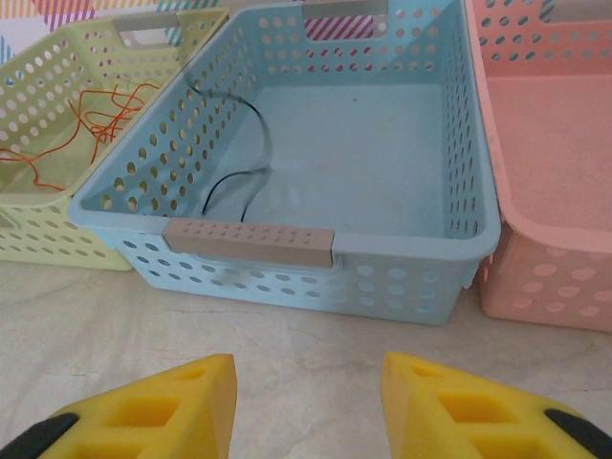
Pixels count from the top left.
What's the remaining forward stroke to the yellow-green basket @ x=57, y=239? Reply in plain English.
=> Measured along the approach axis, the fingertips are short of the yellow-green basket @ x=57, y=239 by 15.1 centimetres.
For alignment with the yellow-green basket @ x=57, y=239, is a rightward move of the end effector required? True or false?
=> False
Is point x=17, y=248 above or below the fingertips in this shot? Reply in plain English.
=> Point x=17, y=248 appears above the fingertips in the shot.
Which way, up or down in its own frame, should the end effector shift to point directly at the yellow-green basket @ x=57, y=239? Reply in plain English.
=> In the gripper's own frame, the vertical direction toward the yellow-green basket @ x=57, y=239 is down.
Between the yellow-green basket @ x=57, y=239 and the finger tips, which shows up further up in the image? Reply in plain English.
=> The yellow-green basket @ x=57, y=239 is further up in the image.
